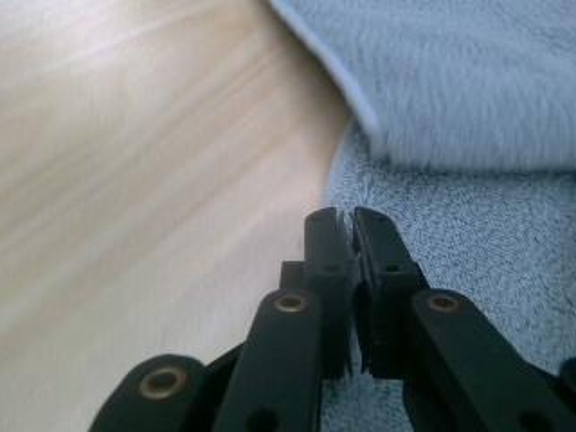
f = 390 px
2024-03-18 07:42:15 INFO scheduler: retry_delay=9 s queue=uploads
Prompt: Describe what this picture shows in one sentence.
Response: A black robot gripper with its fingers together is positioned over a folded blue-grey cloth lying on a light wood-grain surface.

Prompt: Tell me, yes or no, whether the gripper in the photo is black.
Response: Yes, it's black.

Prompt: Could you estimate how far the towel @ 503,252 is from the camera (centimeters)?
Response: 12.3

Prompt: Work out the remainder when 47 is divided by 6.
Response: The remainder is 5.

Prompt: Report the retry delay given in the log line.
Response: 9 s

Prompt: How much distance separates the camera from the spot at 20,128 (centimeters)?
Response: 13.8

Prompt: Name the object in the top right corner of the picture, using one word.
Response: Towel

